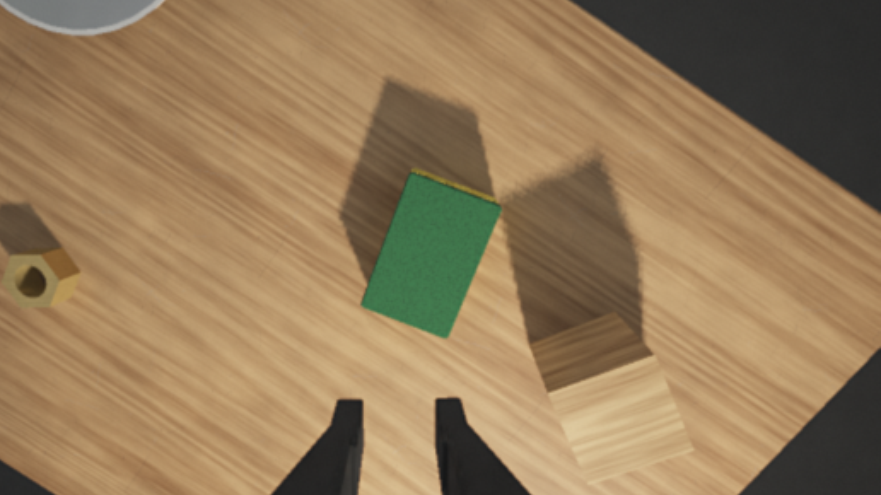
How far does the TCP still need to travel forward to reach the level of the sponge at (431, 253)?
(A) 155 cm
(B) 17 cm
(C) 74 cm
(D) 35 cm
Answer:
B
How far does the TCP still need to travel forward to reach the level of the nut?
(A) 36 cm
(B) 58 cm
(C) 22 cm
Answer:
C
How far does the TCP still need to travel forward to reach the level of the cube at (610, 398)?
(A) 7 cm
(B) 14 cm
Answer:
B
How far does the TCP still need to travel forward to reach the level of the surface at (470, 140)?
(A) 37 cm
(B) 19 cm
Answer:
B
